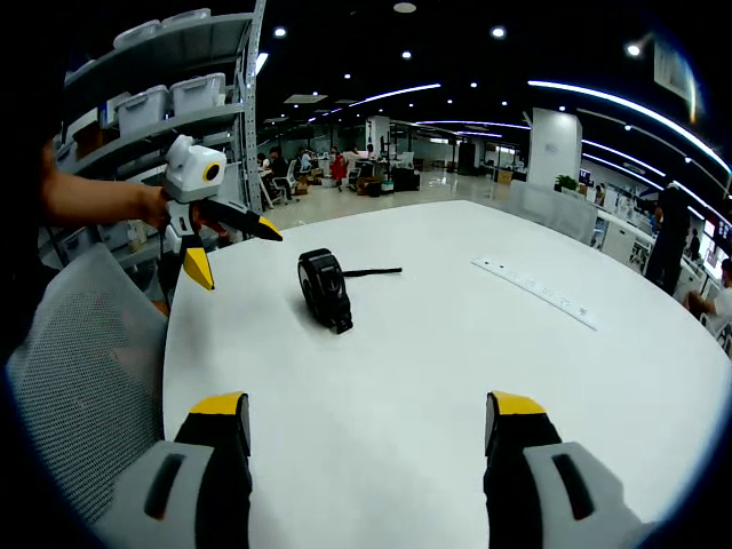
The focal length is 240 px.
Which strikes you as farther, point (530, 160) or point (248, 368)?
point (530, 160)

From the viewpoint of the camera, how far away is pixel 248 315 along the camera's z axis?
32.8cm

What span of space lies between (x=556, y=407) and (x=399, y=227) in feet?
1.897

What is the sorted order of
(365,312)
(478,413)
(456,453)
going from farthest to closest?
(365,312)
(478,413)
(456,453)

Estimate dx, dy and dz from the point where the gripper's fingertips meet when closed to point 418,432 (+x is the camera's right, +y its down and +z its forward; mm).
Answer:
(39, 73, 58)

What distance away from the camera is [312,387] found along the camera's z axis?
22.9 centimetres

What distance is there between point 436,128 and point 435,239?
6072 millimetres

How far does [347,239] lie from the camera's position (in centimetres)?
57.8

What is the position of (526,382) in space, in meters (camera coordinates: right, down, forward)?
(0.179, 0.114, 0.216)

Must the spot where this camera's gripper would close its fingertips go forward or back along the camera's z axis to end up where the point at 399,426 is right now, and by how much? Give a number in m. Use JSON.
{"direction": "forward", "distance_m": 0.066}

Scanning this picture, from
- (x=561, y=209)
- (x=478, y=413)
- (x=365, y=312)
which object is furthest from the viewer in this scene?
(x=561, y=209)

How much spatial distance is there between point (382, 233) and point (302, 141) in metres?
6.067

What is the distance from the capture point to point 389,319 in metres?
0.324

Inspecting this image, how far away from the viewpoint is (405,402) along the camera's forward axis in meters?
0.214

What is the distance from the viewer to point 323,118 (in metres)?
5.263

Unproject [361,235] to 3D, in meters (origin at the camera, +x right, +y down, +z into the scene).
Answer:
(-0.019, -0.120, 0.608)

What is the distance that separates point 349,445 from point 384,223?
0.611 metres

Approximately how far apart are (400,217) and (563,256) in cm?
52.2

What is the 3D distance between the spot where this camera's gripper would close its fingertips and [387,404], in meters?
0.104

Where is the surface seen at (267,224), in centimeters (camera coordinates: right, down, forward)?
(-14.7, -8.3, 31.9)

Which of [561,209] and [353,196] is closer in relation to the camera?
[561,209]

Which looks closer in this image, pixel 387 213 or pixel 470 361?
pixel 470 361

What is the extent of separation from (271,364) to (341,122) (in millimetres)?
6736

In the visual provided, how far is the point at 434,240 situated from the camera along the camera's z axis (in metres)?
0.576

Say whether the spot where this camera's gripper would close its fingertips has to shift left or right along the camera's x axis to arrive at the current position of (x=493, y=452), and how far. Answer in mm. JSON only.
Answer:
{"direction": "right", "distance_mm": 34}

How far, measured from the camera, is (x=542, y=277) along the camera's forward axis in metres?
0.422

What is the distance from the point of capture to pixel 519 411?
6.3 centimetres
